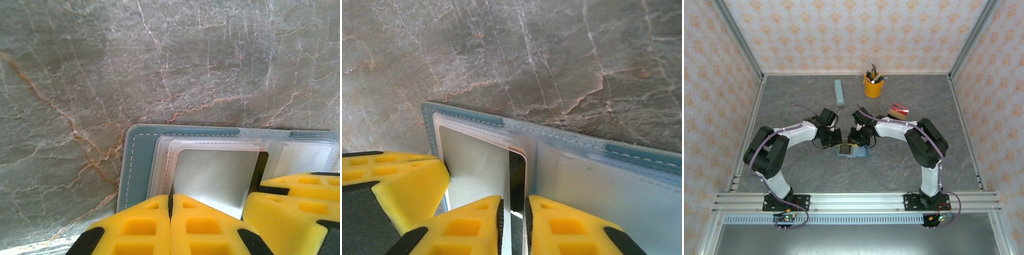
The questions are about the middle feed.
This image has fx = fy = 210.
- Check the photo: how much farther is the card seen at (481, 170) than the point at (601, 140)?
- roughly 3.2cm
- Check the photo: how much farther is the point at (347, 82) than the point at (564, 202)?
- roughly 8.6cm
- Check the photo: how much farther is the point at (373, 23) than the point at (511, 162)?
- roughly 2.8cm
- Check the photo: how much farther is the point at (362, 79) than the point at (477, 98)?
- roughly 5.4cm
